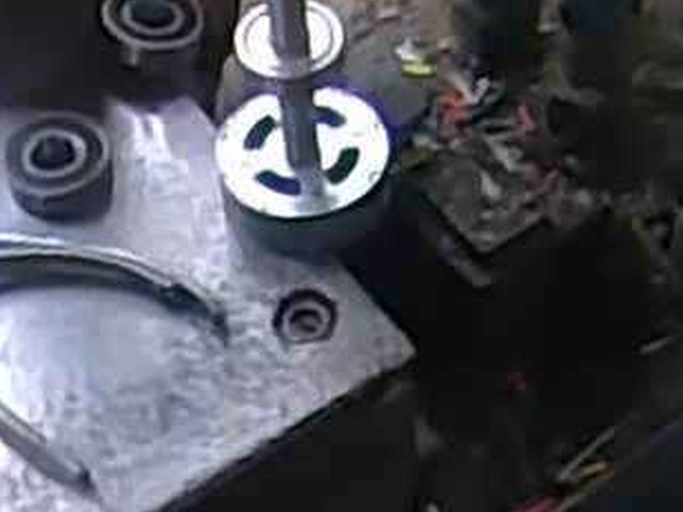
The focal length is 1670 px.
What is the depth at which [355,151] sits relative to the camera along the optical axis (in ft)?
1.694

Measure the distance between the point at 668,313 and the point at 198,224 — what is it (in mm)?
216

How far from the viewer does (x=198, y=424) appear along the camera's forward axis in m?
0.485

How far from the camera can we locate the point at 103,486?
47.3 centimetres

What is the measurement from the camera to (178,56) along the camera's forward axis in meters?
0.571

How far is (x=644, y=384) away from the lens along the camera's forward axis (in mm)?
711

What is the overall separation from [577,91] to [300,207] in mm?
161

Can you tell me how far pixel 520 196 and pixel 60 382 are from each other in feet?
0.728

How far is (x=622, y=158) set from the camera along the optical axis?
65.5 cm

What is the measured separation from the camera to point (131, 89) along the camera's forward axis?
0.569 meters

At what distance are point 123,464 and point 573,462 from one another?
268mm

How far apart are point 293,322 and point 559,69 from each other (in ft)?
0.599

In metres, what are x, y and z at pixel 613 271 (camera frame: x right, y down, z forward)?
(0.107, 0.006, 0.656)

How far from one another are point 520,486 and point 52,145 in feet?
0.850

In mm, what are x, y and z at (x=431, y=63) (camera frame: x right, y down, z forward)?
(37, -79, 682)

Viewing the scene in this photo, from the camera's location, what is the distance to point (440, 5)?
70.2cm

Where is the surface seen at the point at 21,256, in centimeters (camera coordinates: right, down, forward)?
(-9.8, 0.0, 51.1)

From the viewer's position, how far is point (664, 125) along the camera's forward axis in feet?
2.230
